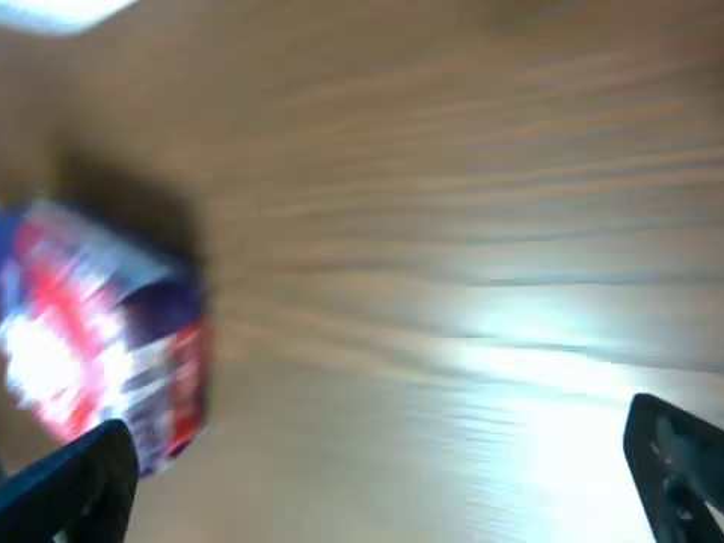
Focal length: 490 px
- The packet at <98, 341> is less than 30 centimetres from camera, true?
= yes
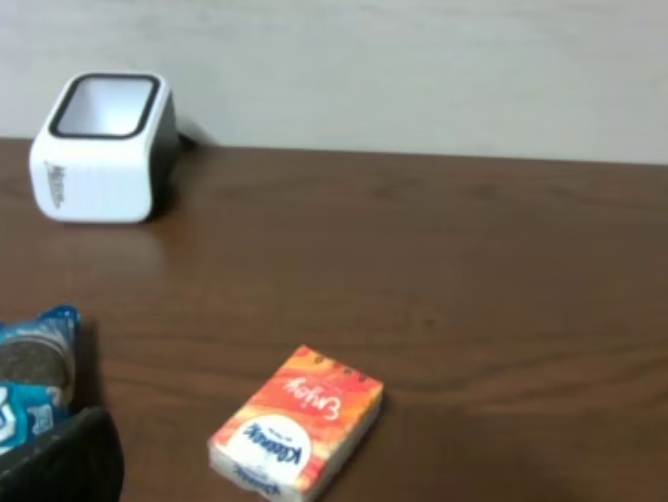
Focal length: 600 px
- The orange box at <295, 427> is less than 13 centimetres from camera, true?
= no
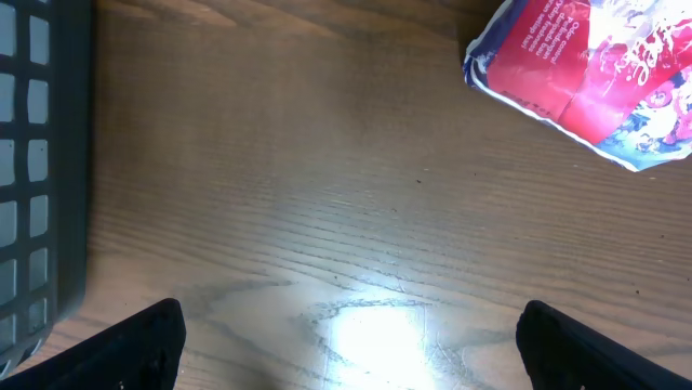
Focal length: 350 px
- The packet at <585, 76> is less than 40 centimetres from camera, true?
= yes
